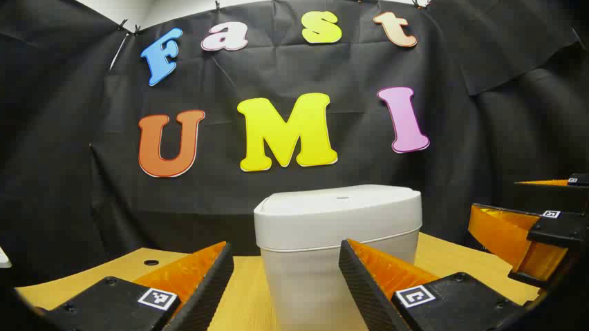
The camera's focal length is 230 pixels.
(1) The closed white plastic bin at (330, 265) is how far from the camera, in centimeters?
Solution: 19.3cm
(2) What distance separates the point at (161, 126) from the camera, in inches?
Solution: 28.2in
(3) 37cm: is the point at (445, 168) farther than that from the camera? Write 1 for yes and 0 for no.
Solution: 1
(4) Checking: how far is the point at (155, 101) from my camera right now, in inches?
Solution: 29.2in
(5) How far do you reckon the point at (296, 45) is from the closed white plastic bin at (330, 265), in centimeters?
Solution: 90.4cm
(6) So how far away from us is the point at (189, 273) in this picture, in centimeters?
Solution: 9.6cm
